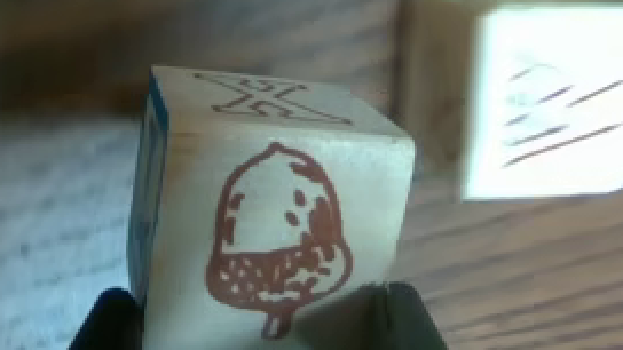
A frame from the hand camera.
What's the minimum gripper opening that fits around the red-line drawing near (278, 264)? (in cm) around 1.9 centimetres
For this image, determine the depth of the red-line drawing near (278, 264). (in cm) around 8.8 centimetres
